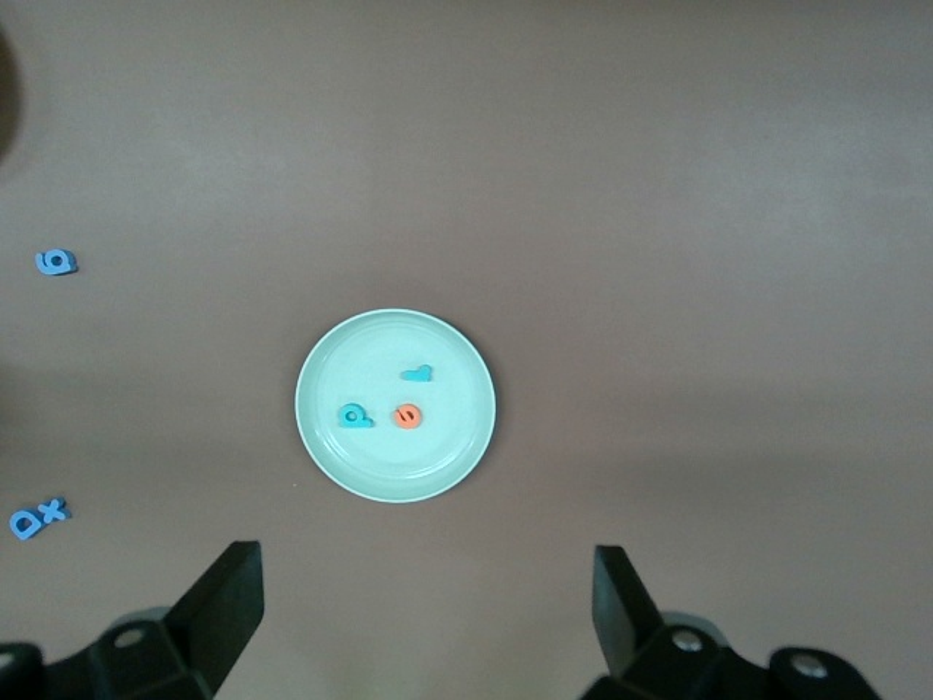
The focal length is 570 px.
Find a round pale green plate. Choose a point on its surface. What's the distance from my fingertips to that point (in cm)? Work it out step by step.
Where the fingertips would meet: pixel (433, 557), depth ≈ 16.4 cm
Round pale green plate: pixel (365, 363), depth ≈ 57.0 cm
Ahead = object depth - fingertip depth = 57.0 - 16.4 = 40.6 cm
Right of the fingertips ≈ -9.5 cm
Down from the fingertips ≈ -4.8 cm
Total distance = √(ahead² + right² + down²) = √(40.6² + (-9.5)² + (-4.8)²) = 42.0 cm
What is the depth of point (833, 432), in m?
0.579
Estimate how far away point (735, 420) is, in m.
0.579
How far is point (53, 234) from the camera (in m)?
0.562
